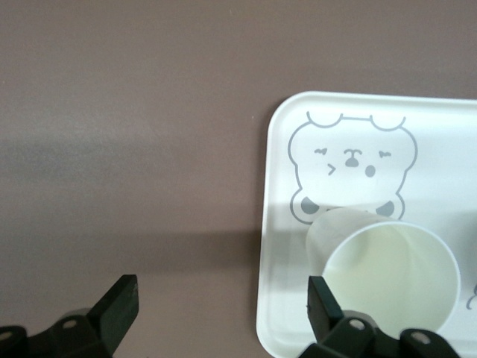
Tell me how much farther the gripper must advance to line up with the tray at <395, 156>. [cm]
7.2 centimetres

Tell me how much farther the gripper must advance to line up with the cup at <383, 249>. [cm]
6.1 centimetres

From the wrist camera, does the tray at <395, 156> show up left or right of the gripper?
right

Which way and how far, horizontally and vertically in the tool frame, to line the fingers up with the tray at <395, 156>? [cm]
right: 13.4 centimetres and up: 7.6 centimetres

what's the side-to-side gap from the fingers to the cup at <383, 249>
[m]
right: 0.121 metres

